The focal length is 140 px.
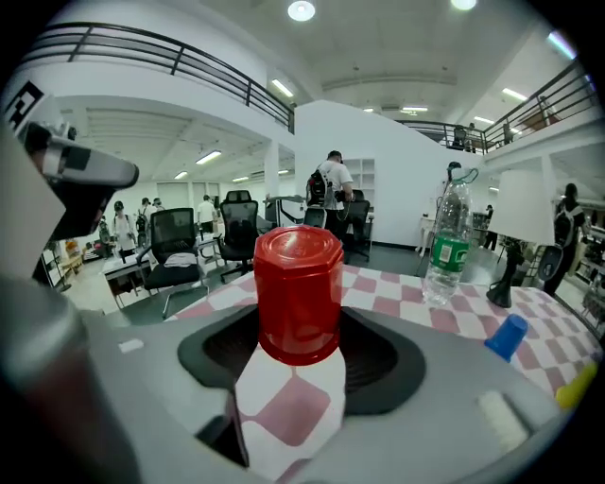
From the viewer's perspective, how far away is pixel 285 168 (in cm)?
471.0

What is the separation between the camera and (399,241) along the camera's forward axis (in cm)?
249.8

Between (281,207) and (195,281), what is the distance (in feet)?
5.303

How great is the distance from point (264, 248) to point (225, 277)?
183.5cm

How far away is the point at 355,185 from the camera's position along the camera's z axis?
259.6 cm

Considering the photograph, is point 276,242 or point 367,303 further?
point 367,303

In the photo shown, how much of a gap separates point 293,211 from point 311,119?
7.587 ft

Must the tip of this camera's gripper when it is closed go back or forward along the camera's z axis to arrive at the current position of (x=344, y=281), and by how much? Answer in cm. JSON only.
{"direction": "forward", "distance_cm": 28.0}

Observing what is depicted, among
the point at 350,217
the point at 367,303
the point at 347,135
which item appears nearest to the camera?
the point at 367,303

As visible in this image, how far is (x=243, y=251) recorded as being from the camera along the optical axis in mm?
1421

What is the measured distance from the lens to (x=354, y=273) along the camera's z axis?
1.401 feet

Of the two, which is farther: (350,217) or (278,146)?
(278,146)

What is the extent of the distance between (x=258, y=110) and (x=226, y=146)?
4.073 ft

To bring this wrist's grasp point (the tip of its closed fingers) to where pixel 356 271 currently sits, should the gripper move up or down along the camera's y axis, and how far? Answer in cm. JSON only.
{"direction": "down", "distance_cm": 5.8}

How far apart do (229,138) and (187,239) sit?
261.2cm

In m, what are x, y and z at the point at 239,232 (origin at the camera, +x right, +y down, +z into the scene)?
(-0.743, -0.067, 1.662)

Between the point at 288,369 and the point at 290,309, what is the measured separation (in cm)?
17.7

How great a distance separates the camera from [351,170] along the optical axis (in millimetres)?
2560

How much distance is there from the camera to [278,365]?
0.163 meters

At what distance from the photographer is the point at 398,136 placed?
2.032 m

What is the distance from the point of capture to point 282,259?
0.065 metres

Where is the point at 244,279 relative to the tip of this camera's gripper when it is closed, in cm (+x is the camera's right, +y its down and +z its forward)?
(-15.7, 6.9, 28.4)

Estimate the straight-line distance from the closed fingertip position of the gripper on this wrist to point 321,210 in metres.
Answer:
1.478

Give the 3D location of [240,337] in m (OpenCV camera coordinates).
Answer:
(-0.032, 0.053, 0.063)

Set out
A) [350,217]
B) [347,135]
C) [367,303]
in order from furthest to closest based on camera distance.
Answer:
1. [347,135]
2. [350,217]
3. [367,303]

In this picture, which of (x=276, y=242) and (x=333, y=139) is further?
(x=333, y=139)

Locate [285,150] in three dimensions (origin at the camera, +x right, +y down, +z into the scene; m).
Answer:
(-0.371, -2.075, 3.094)
